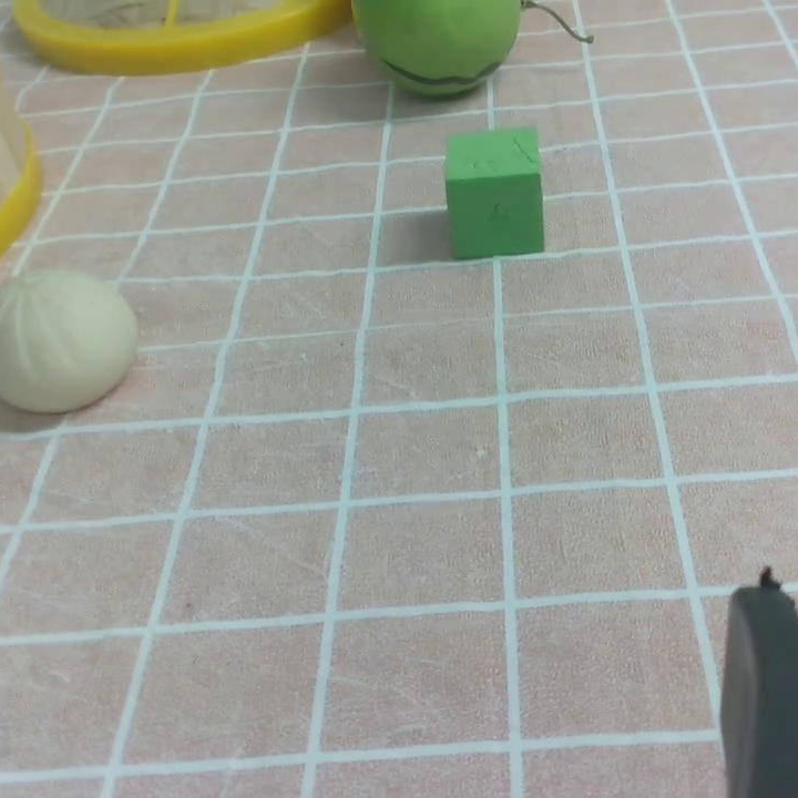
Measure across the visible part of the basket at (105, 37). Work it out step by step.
Physical size: about 15.9 cm
Edges: (24, 37), (315, 37)
Size in the image = 315 - 24 = 291 px
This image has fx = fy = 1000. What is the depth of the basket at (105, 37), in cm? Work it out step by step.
Distance from the camera = focal length * physical size / size in the image = 1000 * 15.9 / 291 = 54.6 cm
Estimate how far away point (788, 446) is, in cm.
29.7
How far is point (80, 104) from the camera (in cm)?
50.7
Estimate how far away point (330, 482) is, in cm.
30.4
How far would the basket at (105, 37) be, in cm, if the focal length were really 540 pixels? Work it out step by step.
Distance from the camera = focal length * physical size / size in the image = 540 * 15.9 / 291 = 29.5 cm
